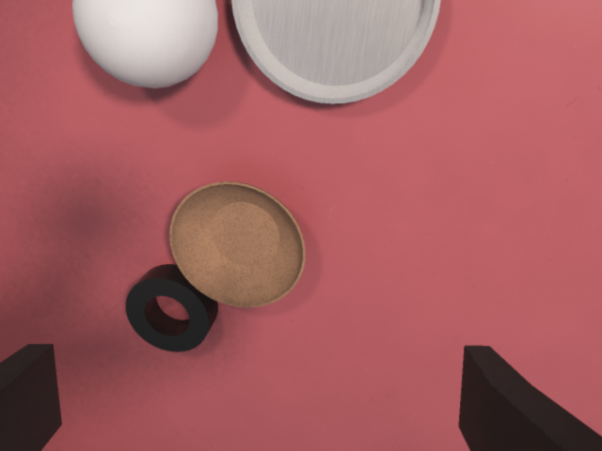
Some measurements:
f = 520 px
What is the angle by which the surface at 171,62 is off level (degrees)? 51 degrees
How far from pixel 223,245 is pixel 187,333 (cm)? 6.8 cm
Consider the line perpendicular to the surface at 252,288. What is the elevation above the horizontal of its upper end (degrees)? 47 degrees
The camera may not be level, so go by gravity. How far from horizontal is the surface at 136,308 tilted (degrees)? 0 degrees
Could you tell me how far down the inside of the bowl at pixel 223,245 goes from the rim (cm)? 1.9 cm
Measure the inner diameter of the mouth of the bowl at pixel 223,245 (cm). 8.1 cm
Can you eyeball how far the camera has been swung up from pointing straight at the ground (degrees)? 27 degrees
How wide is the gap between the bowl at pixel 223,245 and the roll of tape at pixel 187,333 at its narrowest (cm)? 0.8 cm
